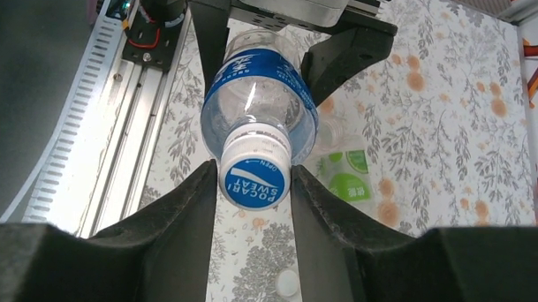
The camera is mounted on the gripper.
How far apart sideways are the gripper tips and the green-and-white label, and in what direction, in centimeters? 13.3 right
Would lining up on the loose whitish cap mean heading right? yes
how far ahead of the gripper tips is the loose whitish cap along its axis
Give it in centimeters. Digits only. 6.4
